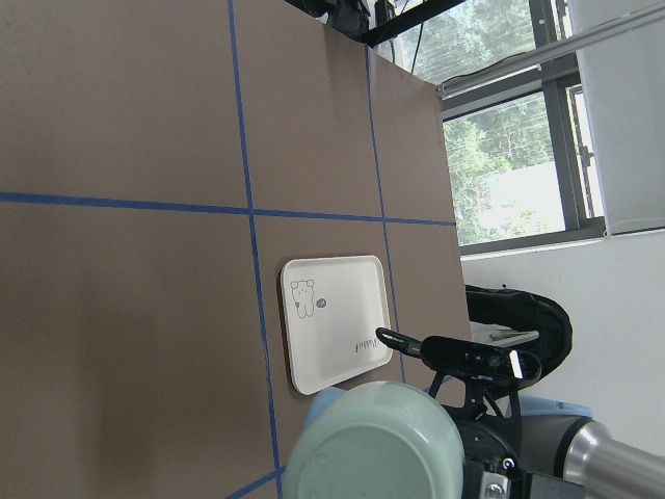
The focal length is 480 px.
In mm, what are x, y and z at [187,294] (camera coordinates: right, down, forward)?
(-197, 59, 656)

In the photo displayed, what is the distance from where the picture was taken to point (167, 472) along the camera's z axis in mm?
596

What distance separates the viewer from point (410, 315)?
3.568ft

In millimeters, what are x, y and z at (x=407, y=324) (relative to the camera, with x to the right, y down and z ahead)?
(168, 163, 1073)

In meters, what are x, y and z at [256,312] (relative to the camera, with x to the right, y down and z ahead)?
(-0.118, 0.094, 0.743)

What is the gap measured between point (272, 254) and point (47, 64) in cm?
39.9

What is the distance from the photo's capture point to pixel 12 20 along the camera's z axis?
524mm

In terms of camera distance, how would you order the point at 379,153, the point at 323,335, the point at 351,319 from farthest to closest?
the point at 379,153 → the point at 351,319 → the point at 323,335

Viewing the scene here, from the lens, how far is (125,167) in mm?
607

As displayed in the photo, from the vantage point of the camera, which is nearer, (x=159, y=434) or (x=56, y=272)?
(x=56, y=272)

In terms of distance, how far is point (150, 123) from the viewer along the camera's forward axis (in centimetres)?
64.4

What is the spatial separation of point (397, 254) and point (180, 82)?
23.04 inches

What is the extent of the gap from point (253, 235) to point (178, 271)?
5.64 inches

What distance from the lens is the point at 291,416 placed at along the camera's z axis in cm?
77.8

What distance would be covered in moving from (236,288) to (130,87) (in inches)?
12.24

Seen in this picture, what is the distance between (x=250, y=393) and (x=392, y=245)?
485mm

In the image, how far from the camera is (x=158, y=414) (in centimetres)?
59.6

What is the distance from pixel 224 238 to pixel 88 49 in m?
0.298

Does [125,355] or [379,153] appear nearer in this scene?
[125,355]

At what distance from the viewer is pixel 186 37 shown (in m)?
0.713

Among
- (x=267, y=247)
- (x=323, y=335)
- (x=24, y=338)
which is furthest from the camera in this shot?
(x=323, y=335)

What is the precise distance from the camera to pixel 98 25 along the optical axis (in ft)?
1.980

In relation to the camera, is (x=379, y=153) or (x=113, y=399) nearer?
(x=113, y=399)
